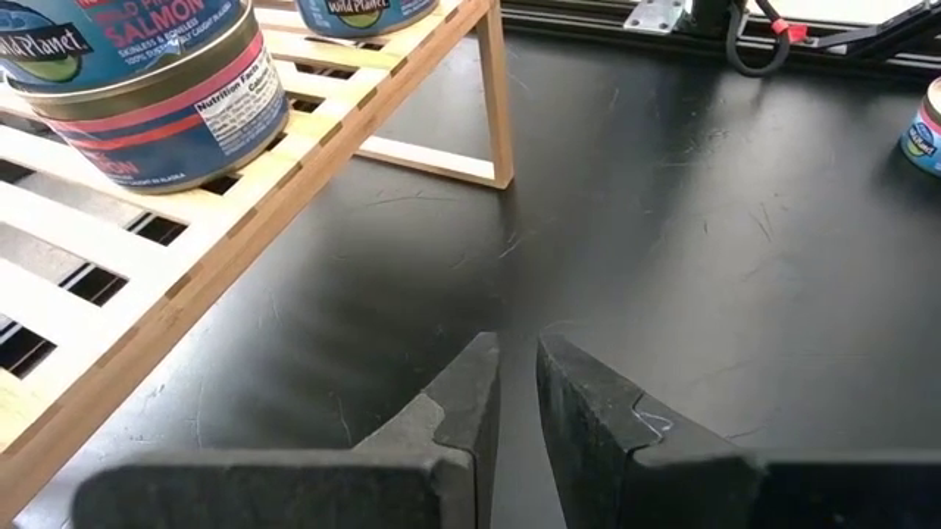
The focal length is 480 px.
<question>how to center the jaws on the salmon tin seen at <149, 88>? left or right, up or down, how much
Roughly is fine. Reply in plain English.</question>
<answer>Along its own axes, the gripper should go toward the salmon tin seen at <149, 88> by 11 centimeters to the left and 6 centimeters up.</answer>
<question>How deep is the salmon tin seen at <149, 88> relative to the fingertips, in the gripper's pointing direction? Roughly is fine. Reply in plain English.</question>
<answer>Depth-wise, along the approach, the salmon tin seen at <149, 88> lies in front of the fingers by 6 centimeters.</answer>
